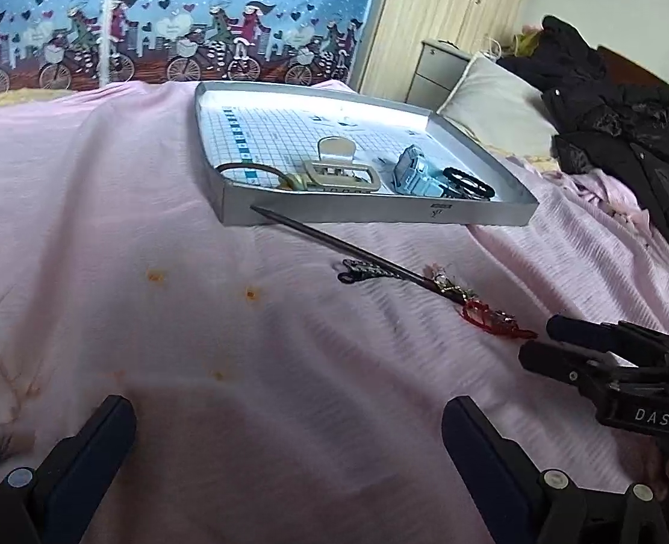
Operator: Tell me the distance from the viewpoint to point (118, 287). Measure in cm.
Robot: Relative to the camera, point (118, 287) sits at a depth of 16.2 cm.
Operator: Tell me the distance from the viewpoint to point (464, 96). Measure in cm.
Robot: Relative to the camera, point (464, 96) sits at a depth of 84.4 cm.
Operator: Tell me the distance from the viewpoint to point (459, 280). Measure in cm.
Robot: Relative to the camera, point (459, 280) sits at a depth of 27.5 cm.
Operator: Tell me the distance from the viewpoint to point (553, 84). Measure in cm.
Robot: Relative to the camera, point (553, 84) sits at a depth of 76.8 cm.
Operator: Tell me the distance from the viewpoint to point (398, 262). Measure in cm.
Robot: Relative to the camera, point (398, 262) sits at a depth of 27.2 cm.
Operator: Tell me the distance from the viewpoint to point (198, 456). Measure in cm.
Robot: Relative to the camera, point (198, 456) sits at a depth of 10.5 cm.
